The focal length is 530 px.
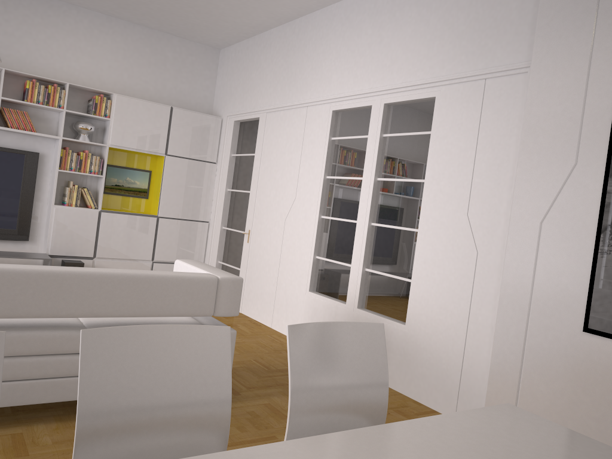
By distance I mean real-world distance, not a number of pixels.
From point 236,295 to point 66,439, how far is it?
1245mm

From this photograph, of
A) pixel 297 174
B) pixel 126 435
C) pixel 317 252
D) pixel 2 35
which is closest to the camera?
pixel 126 435

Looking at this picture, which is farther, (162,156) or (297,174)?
(162,156)

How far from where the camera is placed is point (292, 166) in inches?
230

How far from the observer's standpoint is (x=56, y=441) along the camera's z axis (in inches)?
107

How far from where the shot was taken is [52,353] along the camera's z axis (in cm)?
288

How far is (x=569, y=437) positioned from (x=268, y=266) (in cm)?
452

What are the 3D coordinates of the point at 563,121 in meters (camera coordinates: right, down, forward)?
(1.53, -0.58, 3.14)

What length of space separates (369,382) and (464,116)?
8.30 feet

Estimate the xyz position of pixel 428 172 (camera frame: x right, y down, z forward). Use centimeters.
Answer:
(97, -36, 420)

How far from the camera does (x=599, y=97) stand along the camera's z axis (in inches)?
118

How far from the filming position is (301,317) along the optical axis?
5418mm

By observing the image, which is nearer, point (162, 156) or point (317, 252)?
point (317, 252)

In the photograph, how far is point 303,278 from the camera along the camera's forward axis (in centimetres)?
546

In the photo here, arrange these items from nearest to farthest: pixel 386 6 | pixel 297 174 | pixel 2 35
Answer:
pixel 386 6
pixel 297 174
pixel 2 35

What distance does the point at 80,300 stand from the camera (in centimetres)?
292

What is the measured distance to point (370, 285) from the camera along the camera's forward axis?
15.4ft

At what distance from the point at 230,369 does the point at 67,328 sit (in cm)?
163

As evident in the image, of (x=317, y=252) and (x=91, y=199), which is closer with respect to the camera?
(x=317, y=252)

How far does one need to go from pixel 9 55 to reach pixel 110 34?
4.02ft

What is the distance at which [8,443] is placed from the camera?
2640 millimetres

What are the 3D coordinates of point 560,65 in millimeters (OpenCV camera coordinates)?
(1534, -923, 3197)

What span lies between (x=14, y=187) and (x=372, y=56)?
4417 mm
